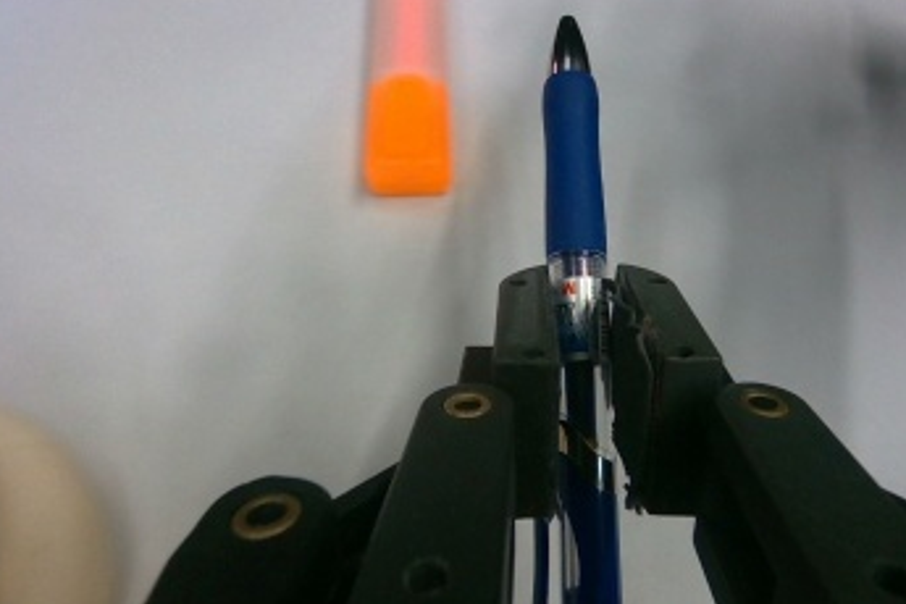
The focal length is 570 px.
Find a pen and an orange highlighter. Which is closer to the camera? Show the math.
Pen: at (576, 203), depth ~ 9.2 cm
Orange highlighter: at (410, 166), depth ~ 17.2 cm
Compare the depths: 9.2 < 17.2
Closer to the camera: pen
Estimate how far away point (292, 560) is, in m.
0.052
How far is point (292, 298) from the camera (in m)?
0.163
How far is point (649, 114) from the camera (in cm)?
20.8
